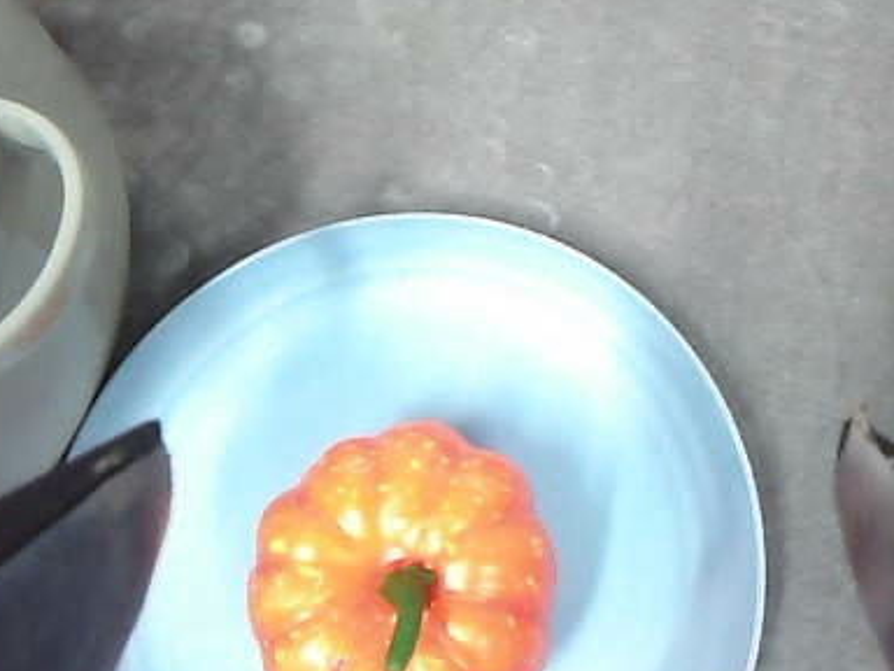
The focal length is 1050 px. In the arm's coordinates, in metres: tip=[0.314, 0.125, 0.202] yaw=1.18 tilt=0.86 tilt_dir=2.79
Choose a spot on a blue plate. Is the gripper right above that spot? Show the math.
Blue plate: pixel (364, 325)
Where the gripper would land: (522, 618)
Error right in the image ≈ -0.051 m
Error up in the image ≈ 0.095 m
Image right, in the arm's axes = (cos(yaw), sin(yaw)) = (cos(1.18), sin(1.18)) = (0.381, 0.925)
Image up, in the arm's axes = (-sin(yaw), cos(yaw)) = (-0.925, 0.381)
Move = error right × image right + error up × image up = -0.051 × (0.381, 0.925) + 0.095 × (-0.925, 0.381) = (-0.107, -0.011) m
New position = tip + move = (0.314, 0.125) + (-0.107, -0.011) = (0.207, 0.114) m
Length of the move = √((-0.107)² + (-0.011)²) = 0.108 m
Lined up (within 0.02 m)? 0.108 ≥ 0.02, so no
